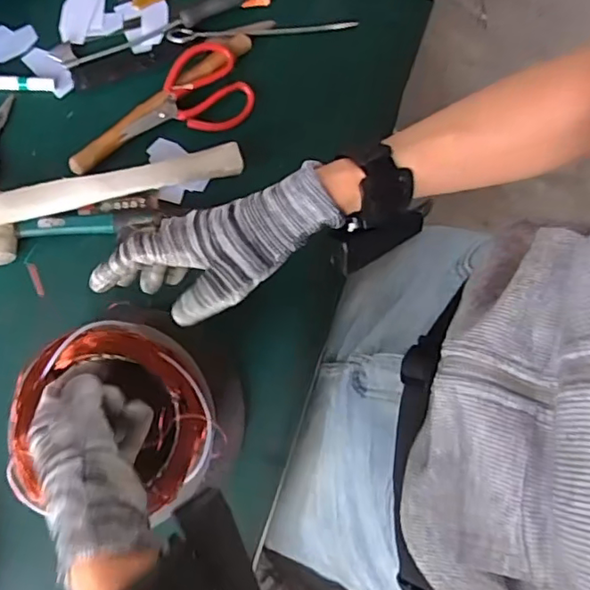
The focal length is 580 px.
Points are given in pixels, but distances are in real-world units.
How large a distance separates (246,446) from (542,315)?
13.19 inches

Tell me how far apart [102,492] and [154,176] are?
36.4 centimetres

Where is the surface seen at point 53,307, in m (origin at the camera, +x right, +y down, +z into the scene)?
(-0.252, 0.013, 0.565)

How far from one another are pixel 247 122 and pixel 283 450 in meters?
0.354

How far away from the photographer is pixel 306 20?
2.177 ft

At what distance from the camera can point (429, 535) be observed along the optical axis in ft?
1.312

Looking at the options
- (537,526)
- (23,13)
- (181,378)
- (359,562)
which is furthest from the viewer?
(23,13)

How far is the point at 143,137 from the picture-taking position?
604 mm

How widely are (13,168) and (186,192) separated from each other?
0.639ft

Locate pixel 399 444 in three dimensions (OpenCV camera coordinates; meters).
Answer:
(0.071, 0.107, 0.451)

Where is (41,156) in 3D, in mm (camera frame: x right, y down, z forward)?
(-287, -156, 601)

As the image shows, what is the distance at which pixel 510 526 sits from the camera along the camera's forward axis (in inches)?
12.59

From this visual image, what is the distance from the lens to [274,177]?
2.119 ft

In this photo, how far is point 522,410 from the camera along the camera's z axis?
1.099ft

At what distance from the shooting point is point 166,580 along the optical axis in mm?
299

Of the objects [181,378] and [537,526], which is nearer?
[537,526]

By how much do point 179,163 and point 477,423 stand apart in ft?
1.292

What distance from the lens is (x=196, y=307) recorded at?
39.3 centimetres

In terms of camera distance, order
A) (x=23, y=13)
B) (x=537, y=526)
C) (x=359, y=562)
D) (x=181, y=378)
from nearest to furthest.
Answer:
(x=537, y=526) → (x=181, y=378) → (x=359, y=562) → (x=23, y=13)

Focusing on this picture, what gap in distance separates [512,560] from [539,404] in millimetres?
79

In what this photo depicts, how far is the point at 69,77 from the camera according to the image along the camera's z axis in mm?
609

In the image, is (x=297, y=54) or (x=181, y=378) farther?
(x=297, y=54)

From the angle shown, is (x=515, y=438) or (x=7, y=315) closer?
(x=515, y=438)
